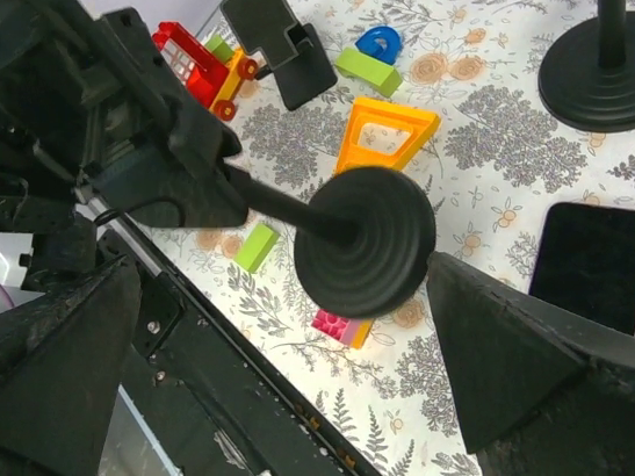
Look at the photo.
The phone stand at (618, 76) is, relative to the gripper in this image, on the right.
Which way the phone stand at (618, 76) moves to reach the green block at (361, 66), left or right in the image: left.
